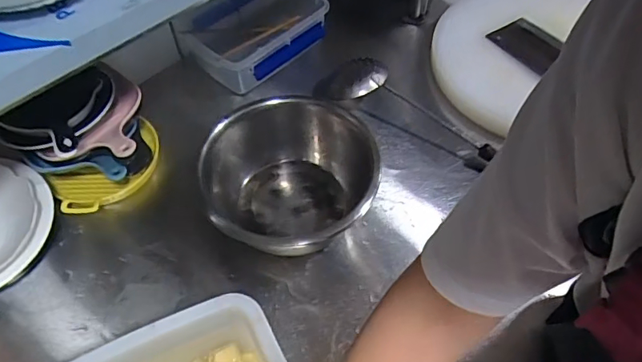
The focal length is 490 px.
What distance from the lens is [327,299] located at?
0.677 m

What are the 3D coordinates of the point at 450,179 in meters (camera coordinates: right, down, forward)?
(0.208, -0.002, 0.788)

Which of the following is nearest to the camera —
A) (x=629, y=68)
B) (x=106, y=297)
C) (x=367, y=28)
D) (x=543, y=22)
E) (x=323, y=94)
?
(x=629, y=68)

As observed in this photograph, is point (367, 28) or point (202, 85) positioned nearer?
point (202, 85)

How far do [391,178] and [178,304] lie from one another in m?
0.375

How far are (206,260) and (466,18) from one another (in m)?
0.637

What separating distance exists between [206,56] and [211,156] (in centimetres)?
22.5

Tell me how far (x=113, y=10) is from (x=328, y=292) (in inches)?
17.23

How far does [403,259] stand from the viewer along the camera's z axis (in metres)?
0.707

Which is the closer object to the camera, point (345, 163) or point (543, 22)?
point (345, 163)

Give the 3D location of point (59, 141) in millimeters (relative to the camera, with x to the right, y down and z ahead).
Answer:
(-335, -51, 627)

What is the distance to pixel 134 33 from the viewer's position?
551 millimetres

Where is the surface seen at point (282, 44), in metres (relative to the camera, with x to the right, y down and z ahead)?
(-0.068, -0.243, 0.871)

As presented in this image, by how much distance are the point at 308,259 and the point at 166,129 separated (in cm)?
39.3

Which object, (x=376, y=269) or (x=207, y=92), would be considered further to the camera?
(x=207, y=92)

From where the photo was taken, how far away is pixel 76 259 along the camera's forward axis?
697 millimetres

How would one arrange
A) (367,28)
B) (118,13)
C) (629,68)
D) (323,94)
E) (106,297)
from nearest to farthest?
(629,68) → (118,13) → (106,297) → (323,94) → (367,28)

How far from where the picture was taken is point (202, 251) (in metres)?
0.725

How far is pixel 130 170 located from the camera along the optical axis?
72.4cm

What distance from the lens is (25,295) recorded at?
0.678 metres

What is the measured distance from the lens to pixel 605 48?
0.227 meters

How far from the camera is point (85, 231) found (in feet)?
2.390

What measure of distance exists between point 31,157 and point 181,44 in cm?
34.8
